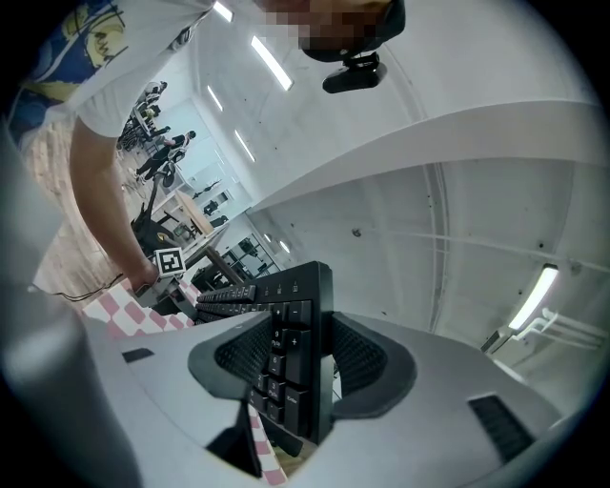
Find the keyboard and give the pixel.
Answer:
[286,344]

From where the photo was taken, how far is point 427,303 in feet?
9.035

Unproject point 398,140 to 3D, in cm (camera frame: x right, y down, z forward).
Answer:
(52.2, -56.1, 62.1)

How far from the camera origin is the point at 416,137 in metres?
0.530

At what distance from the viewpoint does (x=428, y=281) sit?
97.97 inches

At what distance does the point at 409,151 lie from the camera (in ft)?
2.015

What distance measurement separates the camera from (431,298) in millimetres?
2595

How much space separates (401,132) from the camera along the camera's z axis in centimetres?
57.5

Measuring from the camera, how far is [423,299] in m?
2.816

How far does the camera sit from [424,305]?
2857mm
